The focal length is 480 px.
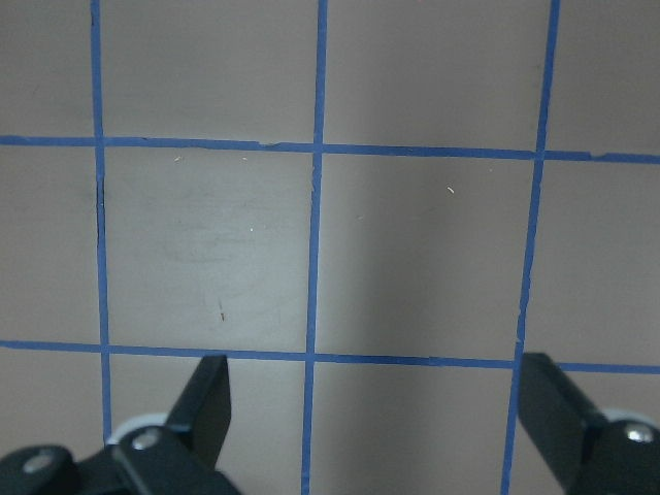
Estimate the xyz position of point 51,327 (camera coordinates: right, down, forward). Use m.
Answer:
(-0.330, 0.094, 0.552)

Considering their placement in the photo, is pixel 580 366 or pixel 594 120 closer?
pixel 594 120

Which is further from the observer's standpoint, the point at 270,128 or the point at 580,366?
the point at 580,366

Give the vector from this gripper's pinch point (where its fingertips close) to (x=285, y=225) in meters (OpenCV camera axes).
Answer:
(-0.070, -0.061, 0.372)

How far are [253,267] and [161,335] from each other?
0.439ft

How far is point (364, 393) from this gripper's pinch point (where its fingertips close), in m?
0.420

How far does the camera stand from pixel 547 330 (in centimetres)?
54.3

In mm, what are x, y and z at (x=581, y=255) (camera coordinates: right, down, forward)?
(267, 11, 530)

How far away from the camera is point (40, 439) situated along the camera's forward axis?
1.881ft

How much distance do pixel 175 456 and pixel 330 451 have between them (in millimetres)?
518

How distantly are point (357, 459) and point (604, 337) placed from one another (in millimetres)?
317

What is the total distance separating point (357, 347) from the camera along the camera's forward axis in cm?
55.0

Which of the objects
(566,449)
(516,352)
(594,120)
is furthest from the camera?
(516,352)

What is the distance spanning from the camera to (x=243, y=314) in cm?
54.6

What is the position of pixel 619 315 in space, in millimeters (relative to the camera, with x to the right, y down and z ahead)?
(315, 78, 539)

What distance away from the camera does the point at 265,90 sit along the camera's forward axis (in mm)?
510

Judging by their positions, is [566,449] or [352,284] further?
[352,284]

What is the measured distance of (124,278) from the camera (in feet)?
1.780

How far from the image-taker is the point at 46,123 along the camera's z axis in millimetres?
518

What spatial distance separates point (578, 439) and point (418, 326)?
0.441 metres

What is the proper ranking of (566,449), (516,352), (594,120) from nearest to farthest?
(566,449)
(594,120)
(516,352)

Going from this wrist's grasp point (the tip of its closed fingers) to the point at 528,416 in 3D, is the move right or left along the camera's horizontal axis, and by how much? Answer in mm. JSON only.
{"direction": "right", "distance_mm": 42}

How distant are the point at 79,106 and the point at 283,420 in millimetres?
415

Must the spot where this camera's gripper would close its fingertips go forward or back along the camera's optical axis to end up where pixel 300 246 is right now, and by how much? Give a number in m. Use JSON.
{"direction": "forward", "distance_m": 0.375}

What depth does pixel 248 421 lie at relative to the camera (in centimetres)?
56.5

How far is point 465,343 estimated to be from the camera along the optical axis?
0.547 meters

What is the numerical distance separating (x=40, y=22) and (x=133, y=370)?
0.391 m
